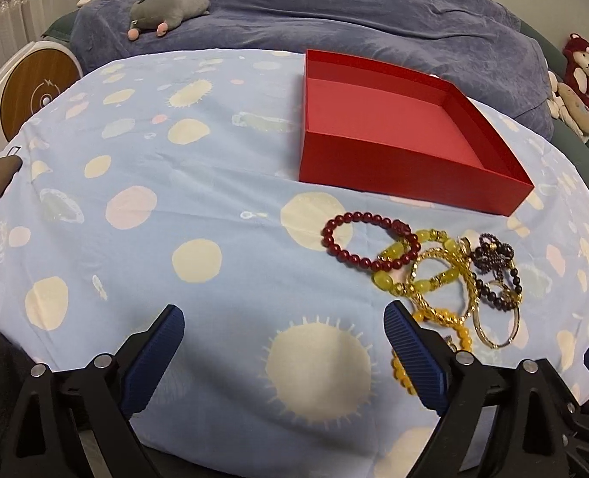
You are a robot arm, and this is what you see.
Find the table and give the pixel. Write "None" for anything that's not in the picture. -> (195, 191)
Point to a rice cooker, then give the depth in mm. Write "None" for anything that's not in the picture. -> None
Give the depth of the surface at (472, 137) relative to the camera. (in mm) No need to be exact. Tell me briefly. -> 285 millimetres.
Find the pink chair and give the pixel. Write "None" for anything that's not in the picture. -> None
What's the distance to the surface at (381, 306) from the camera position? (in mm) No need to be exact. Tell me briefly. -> That's 159 millimetres.
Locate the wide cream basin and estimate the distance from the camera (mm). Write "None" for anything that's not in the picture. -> None
